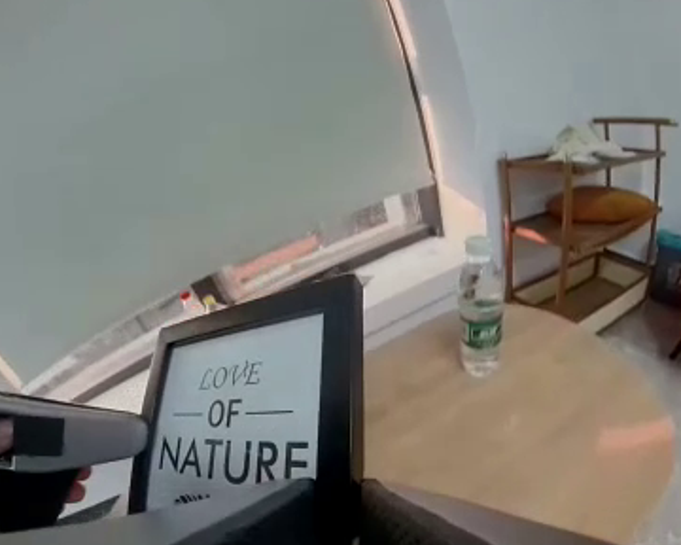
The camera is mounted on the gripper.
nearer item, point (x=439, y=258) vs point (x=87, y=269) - point (x=87, y=269)
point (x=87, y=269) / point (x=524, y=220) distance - 1621 millimeters
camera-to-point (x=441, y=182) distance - 1180 millimeters
